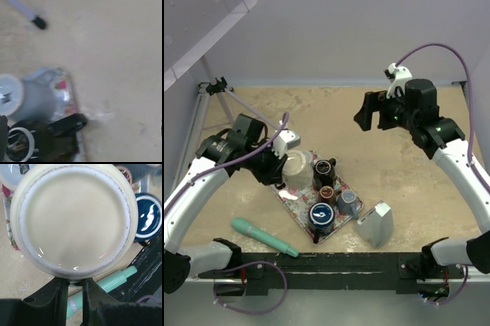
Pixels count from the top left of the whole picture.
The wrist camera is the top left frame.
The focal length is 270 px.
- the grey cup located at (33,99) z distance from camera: 402 mm
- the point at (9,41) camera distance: 532 mm
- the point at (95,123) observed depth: 435 mm
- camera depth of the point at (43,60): 497 mm
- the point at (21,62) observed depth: 512 mm
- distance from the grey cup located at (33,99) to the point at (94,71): 119 mm
